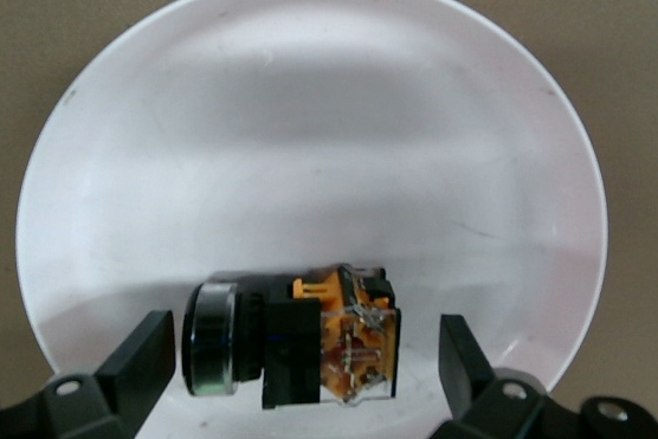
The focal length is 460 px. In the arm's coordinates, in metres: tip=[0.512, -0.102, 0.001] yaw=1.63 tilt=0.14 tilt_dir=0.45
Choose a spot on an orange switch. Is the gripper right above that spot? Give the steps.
Orange switch: pixel (297, 348)
Going straight down, the gripper lands at: (311, 326)
Gap right in the picture ≈ -0.004 m
Gap up in the picture ≈ 0.007 m (measured in the arm's xy plane; from this camera angle, the point appears below the landing spot)
Picture right, in the arm's axes = (cos(yaw), sin(yaw)) = (cos(1.63), sin(1.63)) = (-0.059, 0.998)
Picture up, in the arm's axes = (-sin(yaw), cos(yaw)) = (-0.998, -0.059)
Move = gap right × picture right + gap up × picture up = -0.004 × (-0.059, 0.998) + 0.007 × (-0.998, -0.059) = (-0.007, -0.004) m
New position = tip + move = (0.512, -0.102) + (-0.007, -0.004) = (0.505, -0.106) m
Length of the move = √((-0.007)² + (-0.004)²) = 0.008 m
Lined up (within 0.02 m)? 0.008 < 0.02, so yes
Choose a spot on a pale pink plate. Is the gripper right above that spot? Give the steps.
Pale pink plate: pixel (316, 135)
Going straight down, the gripper lands at: (311, 326)
Gap right in the picture ≈ 0.004 m
Gap up in the picture ≈ 0.069 m
Picture right, in the arm's axes = (cos(yaw), sin(yaw)) = (cos(1.63), sin(1.63)) = (-0.059, 0.998)
Picture up, in the arm's axes = (-sin(yaw), cos(yaw)) = (-0.998, -0.059)
Move = gap right × picture right + gap up × picture up = 0.004 × (-0.059, 0.998) + 0.069 × (-0.998, -0.059) = (-0.069, 0.000) m
New position = tip + move = (0.512, -0.102) + (-0.069, 0.000) = (0.443, -0.102) m
Length of the move = √((-0.069)² + 0.000²) = 0.069 m
Lined up (within 0.02 m)? 0.069 ≥ 0.02, so no
